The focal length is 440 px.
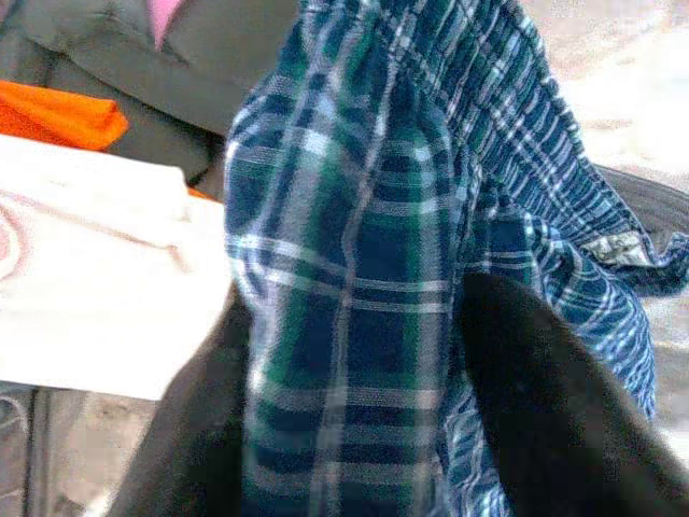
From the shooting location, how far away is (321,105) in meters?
0.068

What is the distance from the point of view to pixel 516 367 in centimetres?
7.0

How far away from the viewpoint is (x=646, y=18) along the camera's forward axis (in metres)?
0.766

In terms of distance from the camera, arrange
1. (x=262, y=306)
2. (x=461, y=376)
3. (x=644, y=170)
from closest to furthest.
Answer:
1. (x=262, y=306)
2. (x=461, y=376)
3. (x=644, y=170)

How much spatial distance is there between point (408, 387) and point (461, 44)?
68 mm

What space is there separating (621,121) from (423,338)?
853mm

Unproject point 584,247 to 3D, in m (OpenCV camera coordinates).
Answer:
(0.078, -0.003, 0.144)

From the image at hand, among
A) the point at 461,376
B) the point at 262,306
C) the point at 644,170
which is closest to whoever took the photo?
the point at 262,306

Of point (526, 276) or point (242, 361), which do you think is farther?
point (526, 276)

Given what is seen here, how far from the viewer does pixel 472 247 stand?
4.01 inches

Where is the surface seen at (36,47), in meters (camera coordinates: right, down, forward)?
(-0.619, -0.416, 0.865)

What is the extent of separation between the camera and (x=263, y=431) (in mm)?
58

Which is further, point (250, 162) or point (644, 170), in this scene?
point (644, 170)

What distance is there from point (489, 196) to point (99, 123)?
0.729m

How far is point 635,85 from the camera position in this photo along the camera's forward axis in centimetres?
74.8

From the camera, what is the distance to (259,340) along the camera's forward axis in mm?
62

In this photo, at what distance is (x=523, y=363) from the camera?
0.069 metres

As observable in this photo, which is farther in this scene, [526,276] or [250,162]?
[526,276]

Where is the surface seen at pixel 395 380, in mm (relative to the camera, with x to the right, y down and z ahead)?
(7, 19, 67)

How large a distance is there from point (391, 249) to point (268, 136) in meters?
0.026

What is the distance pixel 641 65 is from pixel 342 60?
2.960 ft

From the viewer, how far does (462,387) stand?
0.286 feet
